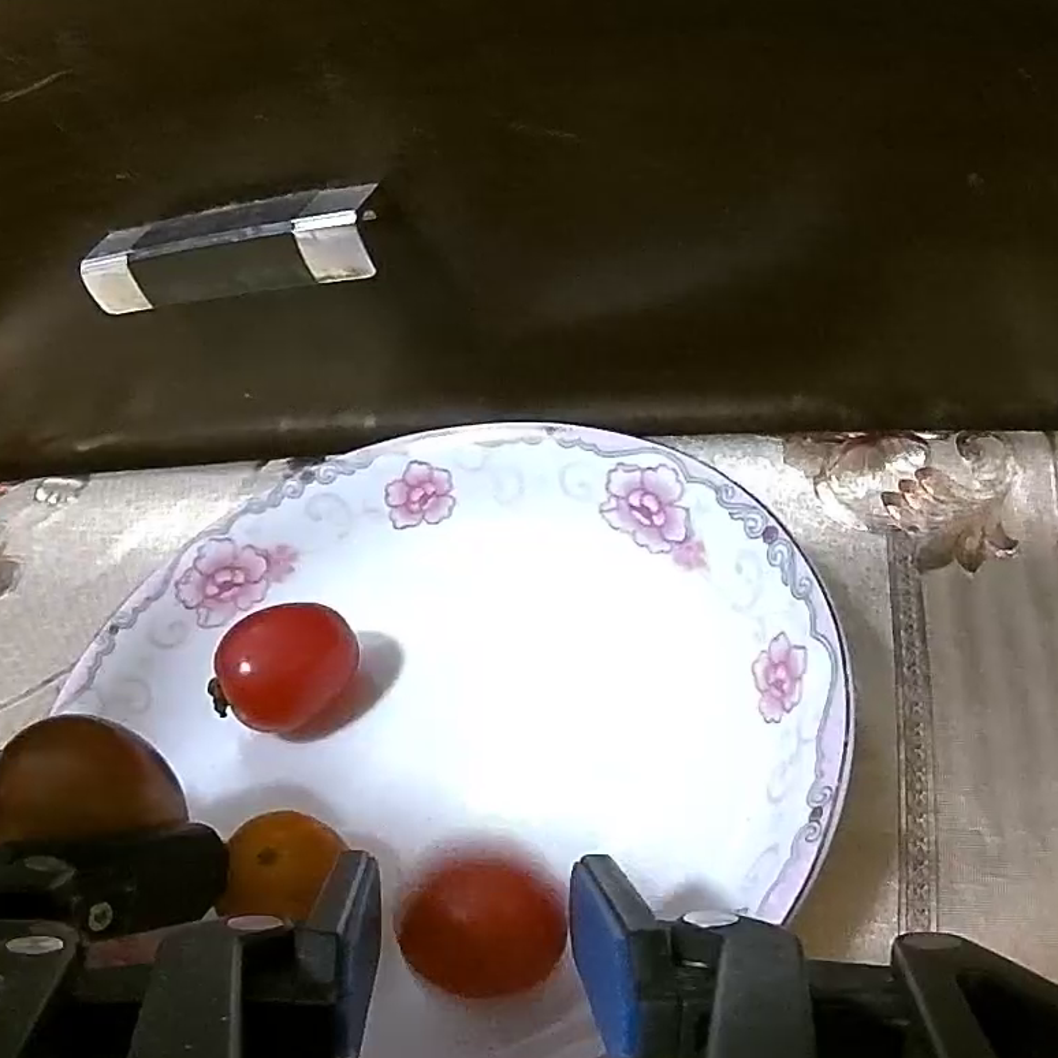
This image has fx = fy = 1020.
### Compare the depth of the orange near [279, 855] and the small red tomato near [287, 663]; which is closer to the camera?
That's the orange.

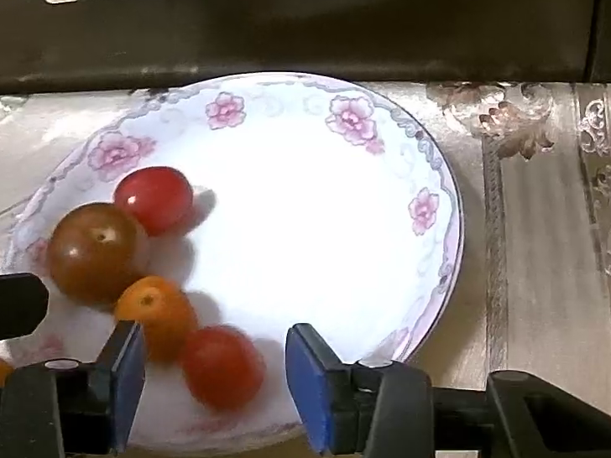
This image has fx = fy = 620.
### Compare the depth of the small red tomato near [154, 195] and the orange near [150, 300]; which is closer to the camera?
That's the orange.

